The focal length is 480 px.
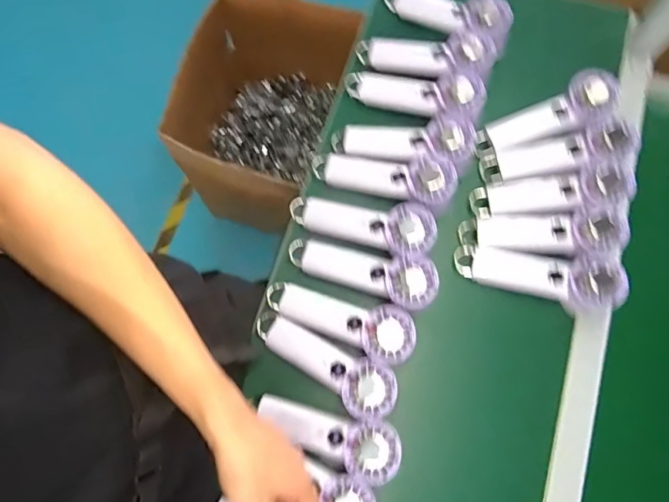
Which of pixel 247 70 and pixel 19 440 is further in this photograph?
pixel 247 70

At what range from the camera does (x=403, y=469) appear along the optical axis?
0.690 m

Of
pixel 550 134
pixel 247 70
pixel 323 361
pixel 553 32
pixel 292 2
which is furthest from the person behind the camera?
pixel 247 70

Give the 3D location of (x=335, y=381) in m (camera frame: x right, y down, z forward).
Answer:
(0.001, 0.157, 0.578)

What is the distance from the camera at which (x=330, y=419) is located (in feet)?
1.882

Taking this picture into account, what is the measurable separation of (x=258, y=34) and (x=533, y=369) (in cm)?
108.7

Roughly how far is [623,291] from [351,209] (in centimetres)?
34.5

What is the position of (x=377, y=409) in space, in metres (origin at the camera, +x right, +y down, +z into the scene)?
(0.049, 0.180, 0.546)

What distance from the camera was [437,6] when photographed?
2.452ft

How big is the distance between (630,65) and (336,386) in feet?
2.115

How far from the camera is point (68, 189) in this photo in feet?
1.082

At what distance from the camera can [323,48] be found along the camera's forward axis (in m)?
1.345

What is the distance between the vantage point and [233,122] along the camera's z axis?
145.5 cm

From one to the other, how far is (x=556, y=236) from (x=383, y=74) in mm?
345

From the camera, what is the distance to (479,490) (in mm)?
627

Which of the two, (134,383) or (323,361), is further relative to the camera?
(323,361)

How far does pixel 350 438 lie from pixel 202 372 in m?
0.245

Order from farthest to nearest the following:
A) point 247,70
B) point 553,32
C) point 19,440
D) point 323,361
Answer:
point 247,70, point 553,32, point 323,361, point 19,440

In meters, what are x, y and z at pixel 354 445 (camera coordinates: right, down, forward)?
(0.023, 0.221, 0.547)

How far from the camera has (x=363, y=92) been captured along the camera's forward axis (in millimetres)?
719

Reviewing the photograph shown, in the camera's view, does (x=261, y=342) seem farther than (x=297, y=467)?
Yes

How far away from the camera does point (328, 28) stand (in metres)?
1.279

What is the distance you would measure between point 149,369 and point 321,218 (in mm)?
350
